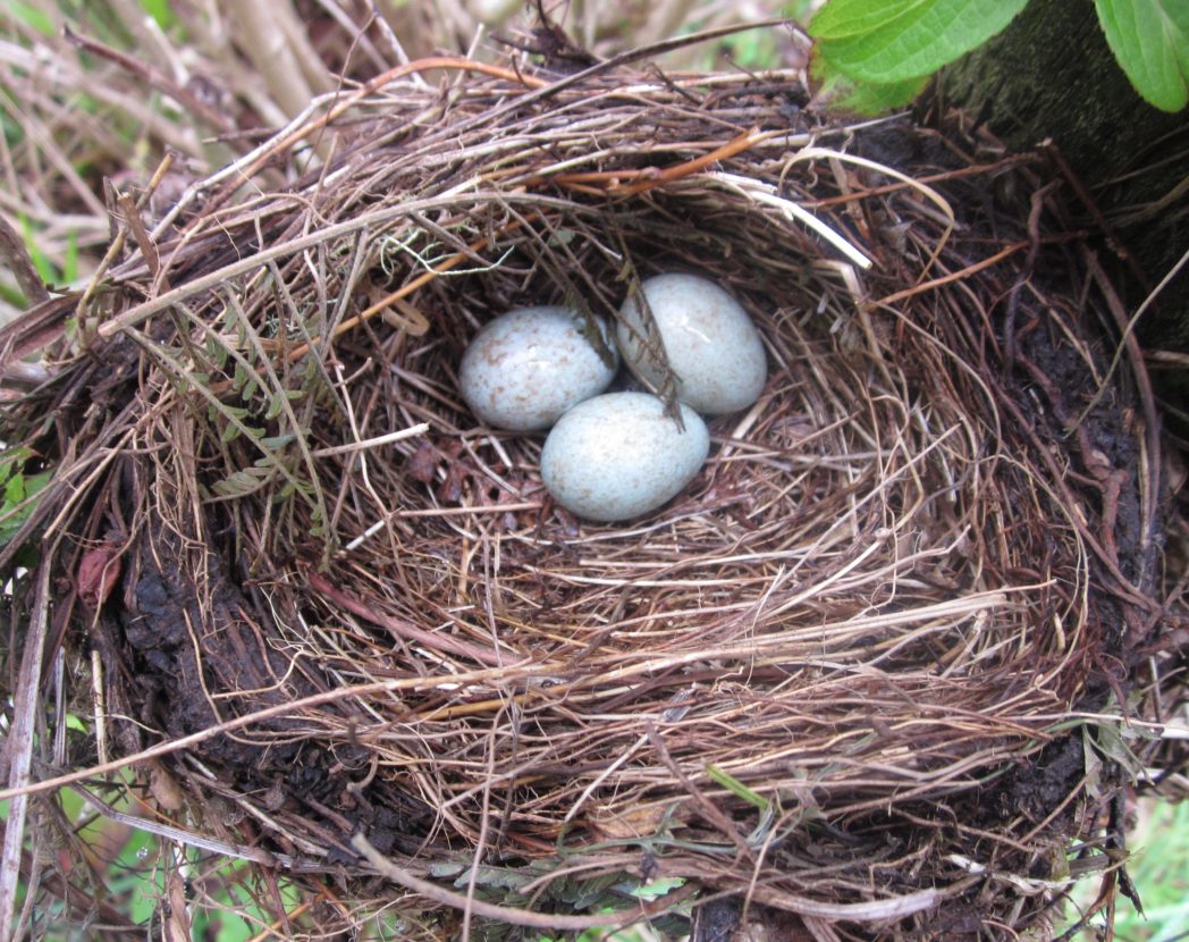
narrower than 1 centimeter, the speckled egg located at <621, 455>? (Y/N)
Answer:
N.
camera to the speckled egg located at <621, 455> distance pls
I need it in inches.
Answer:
7.9 inches.
